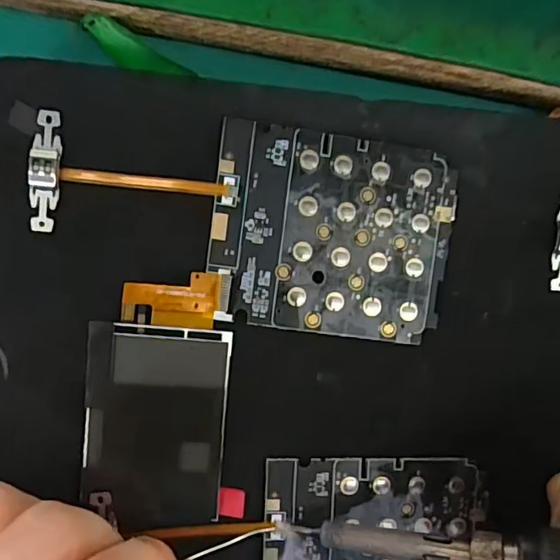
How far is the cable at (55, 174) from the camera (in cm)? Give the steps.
Edge pixels: (36, 115), (235, 195)
Actual span ~ 6.4 cm
Apparent span = sqrt((235 - 36)**2 + (195 - 115)**2) = 214 px
Focal length ~ 540 px
Depth = focal length * actual span / apparent span = 540 * 6.4 / 214 = 16.1 cm
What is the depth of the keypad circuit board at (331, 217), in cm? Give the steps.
Edge pixels: (211, 215), (449, 250)
Actual span ~ 7.6 cm
Apparent span = sqrt((449 - 211)**2 + (250 - 215)**2) = 241 px
Depth = focal length * actual span / apparent span = 540 * 7.6 / 241 = 17.0 cm
